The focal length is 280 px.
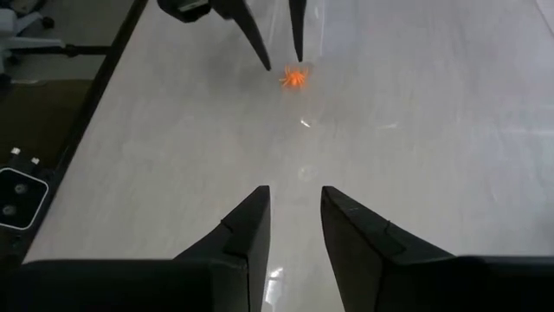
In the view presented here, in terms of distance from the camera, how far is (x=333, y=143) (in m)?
0.254

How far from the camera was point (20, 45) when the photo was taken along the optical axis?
5.219 feet

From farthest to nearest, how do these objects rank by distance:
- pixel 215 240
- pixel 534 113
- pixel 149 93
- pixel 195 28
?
pixel 195 28 > pixel 149 93 > pixel 534 113 > pixel 215 240

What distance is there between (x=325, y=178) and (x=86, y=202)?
0.712ft

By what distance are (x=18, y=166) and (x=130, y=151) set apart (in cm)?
8.5

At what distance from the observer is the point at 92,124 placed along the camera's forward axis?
29.7cm

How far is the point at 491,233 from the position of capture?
0.206 m

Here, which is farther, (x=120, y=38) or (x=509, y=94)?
(x=120, y=38)

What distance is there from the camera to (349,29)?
12.55 inches

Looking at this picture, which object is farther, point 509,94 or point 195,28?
point 195,28

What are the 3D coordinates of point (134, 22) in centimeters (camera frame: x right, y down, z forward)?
(-18.6, -17.6, 37.1)

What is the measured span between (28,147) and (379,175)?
351 mm

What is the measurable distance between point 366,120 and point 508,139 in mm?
118

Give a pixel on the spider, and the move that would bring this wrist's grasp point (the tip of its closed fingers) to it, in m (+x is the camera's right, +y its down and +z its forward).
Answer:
[295, 78], offset (0.011, -0.098, 0.184)

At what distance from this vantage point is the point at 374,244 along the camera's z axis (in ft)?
0.214

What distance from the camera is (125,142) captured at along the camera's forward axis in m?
0.281

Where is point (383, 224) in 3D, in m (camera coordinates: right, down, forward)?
(0.029, 0.018, 0.074)

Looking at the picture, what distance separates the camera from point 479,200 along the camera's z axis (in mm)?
217
